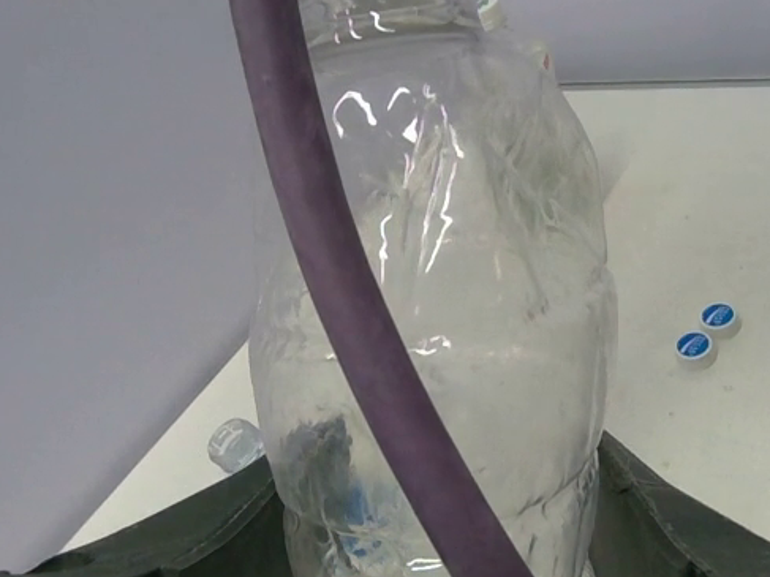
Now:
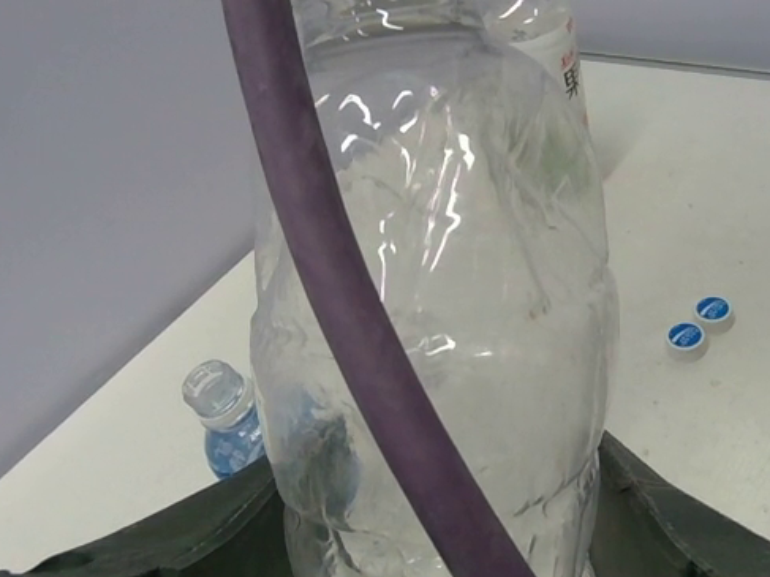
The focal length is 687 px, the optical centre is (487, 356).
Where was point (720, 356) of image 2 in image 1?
[730, 361]
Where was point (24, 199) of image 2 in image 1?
[57, 288]
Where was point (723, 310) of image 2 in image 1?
[728, 316]
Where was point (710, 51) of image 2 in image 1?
[694, 65]
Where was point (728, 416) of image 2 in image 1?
[743, 419]
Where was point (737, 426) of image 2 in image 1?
[754, 427]
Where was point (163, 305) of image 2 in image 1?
[195, 372]
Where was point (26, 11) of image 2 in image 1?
[44, 117]
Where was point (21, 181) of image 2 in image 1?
[53, 271]
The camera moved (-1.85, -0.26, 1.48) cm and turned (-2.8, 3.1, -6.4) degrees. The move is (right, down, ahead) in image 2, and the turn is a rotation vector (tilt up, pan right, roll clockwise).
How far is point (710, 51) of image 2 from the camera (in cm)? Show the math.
Same point in image 1: (694, 65)
Lens distortion: small
Corrected for the turn = (694, 65) rotated by (2.8, -3.1, 6.4) degrees = (691, 53)
Parallax in x = 691 − 710 = -19 px
Pixels from centre = 691 − 487 = 204 px
Depth = (focal length × move right − pixels from centre × move ahead) ÷ parallax = (687 × (-1.85) − 204 × 1.48) ÷ (-19) = (-1270.95 − 301.92) ÷ (-19) = -1572.87 ÷ (-19) = 82.8 cm
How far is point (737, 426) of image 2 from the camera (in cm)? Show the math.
Same point in image 1: (754, 427)
Lens distortion: small
Corrected for the turn = (754, 427) rotated by (2.8, -3.1, 6.4) degrees = (704, 419)
Parallax in x = 704 − 737 = -33 px
Pixels from centre = 704 − 487 = 217 px
Depth = (focal length × move right − pixels from centre × move ahead) ÷ parallax = (687 × (-1.85) − 217 × 1.48) ÷ (-33) = (-1270.95 − 321.16) ÷ (-33) = -1592.11 ÷ (-33) = 48.2 cm
